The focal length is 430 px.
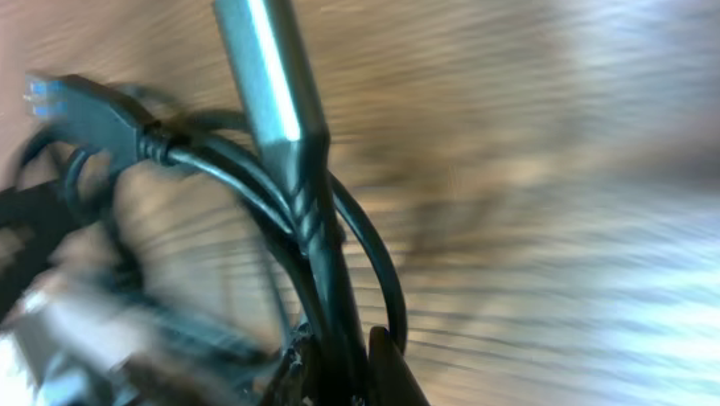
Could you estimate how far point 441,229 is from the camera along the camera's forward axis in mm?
143

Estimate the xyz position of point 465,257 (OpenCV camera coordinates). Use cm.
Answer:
(3.5, 1.8, 14.1)

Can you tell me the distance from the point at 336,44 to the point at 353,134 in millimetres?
31

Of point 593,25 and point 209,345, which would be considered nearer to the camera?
point 593,25

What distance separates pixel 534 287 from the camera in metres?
0.13

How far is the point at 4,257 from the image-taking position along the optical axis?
0.14m

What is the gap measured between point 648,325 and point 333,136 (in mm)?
113

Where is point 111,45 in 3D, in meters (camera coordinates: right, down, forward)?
(-0.144, -0.091, 0.243)

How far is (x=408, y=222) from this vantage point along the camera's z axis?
15.1cm

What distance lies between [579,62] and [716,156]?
3.5 cm

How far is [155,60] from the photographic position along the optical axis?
0.22 meters

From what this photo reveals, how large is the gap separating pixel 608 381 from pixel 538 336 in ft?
0.07

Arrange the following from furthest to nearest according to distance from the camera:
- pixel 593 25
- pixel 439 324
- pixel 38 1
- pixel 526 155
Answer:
pixel 38 1 > pixel 439 324 > pixel 526 155 > pixel 593 25

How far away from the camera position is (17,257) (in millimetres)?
143

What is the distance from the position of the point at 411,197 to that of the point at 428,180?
0.034ft

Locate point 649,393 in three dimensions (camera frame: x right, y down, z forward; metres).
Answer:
(0.080, 0.053, 0.119)

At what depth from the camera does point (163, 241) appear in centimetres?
24.9

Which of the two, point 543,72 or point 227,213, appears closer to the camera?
point 543,72

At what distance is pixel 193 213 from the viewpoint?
0.749 ft

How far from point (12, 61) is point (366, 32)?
0.39 m

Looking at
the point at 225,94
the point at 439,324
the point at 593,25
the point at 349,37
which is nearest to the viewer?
the point at 593,25

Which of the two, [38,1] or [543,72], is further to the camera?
[38,1]

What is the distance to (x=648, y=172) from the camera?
3.93 inches
